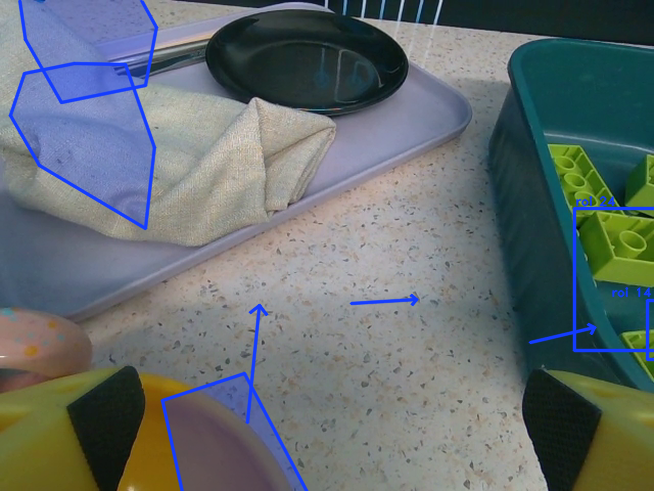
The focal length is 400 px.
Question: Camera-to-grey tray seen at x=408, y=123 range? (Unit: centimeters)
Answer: 28.2 centimetres

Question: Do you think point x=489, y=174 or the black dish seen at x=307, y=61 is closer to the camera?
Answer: point x=489, y=174

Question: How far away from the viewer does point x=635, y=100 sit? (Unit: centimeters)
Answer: 26.0 centimetres

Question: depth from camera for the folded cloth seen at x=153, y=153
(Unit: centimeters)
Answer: 21.1 centimetres

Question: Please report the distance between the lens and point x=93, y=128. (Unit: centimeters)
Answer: 20.5 centimetres

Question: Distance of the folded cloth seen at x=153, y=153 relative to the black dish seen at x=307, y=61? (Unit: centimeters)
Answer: 16.1 centimetres

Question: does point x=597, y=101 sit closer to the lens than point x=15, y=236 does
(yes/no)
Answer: no

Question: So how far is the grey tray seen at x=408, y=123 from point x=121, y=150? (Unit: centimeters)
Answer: 18.6 centimetres

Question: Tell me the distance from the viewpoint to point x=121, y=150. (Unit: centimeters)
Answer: 20.2 centimetres

